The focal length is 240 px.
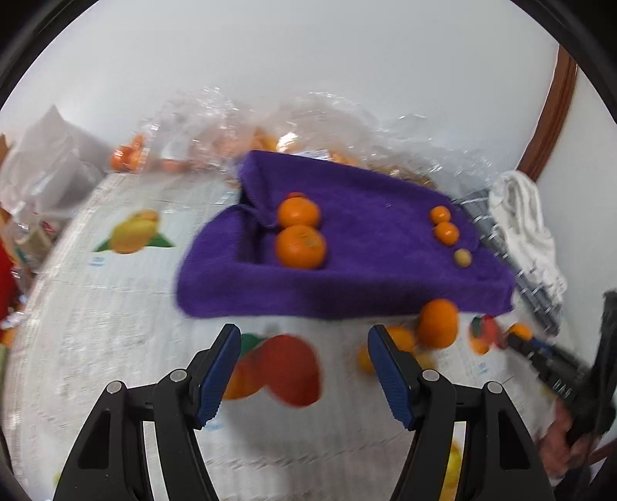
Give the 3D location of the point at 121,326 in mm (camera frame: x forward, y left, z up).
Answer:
(132, 134, -44)

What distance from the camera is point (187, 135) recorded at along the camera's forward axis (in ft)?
0.82

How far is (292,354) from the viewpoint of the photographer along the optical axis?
155 mm

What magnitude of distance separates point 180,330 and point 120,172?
0.28 metres

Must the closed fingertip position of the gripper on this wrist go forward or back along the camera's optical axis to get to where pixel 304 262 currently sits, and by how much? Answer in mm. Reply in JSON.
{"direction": "forward", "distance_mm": 50}

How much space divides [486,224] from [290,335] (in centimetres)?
40.1

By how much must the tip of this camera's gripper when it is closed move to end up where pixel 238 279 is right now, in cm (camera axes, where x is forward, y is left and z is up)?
(1.7, 4.2, 2.6)

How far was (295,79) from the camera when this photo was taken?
302 millimetres

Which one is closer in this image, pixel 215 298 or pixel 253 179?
pixel 215 298

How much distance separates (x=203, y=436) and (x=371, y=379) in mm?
119

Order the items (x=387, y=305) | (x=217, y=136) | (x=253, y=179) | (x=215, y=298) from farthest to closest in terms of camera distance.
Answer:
(x=217, y=136)
(x=253, y=179)
(x=387, y=305)
(x=215, y=298)

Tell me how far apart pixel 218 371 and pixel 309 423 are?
3.17 inches

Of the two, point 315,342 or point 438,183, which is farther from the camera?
point 438,183

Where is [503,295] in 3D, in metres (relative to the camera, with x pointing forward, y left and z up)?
(0.216, -0.245, -0.035)

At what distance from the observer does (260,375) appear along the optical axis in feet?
0.46

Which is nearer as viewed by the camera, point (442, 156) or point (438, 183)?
point (442, 156)

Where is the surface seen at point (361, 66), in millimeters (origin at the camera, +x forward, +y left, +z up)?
(290, -97, 342)

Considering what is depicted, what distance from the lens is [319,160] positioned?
29.8cm

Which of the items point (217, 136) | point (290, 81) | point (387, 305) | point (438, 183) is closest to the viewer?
point (387, 305)

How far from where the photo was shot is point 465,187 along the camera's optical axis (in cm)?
38.6

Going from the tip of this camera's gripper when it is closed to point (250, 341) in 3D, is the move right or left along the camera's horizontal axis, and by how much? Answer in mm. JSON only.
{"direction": "left", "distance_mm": 37}

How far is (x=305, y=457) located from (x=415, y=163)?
430mm

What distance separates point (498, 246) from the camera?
31.2 cm

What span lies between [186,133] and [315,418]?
0.34 m

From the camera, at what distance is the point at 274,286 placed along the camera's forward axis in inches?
6.11

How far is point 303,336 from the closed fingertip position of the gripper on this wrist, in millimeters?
39

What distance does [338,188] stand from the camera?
1.027 feet
